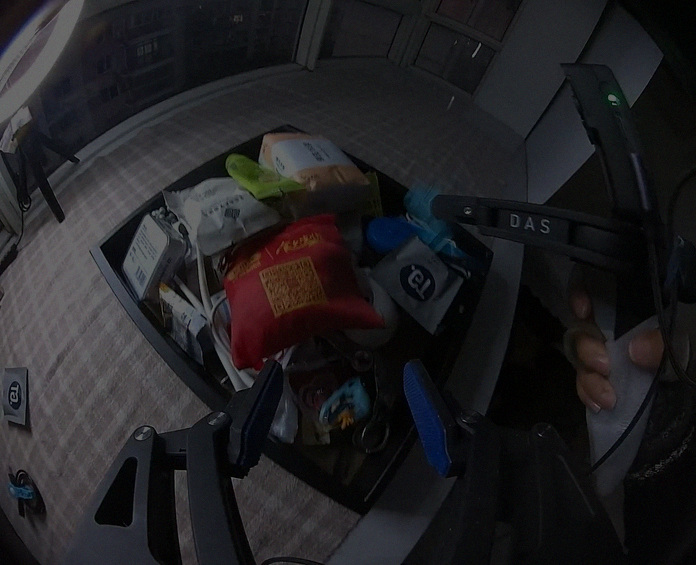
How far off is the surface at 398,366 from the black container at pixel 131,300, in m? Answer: 0.248 meters
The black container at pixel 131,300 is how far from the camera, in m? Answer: 0.175 meters
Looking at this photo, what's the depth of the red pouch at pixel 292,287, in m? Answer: 0.164 meters
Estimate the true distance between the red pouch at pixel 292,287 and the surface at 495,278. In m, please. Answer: 0.318 meters
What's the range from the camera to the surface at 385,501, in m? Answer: 0.190 meters
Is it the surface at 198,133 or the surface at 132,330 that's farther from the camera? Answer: The surface at 198,133
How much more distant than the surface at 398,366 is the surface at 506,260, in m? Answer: 0.138 meters
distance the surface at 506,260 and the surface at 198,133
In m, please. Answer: 0.573 meters
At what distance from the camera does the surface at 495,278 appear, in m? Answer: 0.352 meters
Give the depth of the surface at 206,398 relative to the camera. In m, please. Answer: 0.161 meters
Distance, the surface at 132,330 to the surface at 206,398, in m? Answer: 0.129 meters
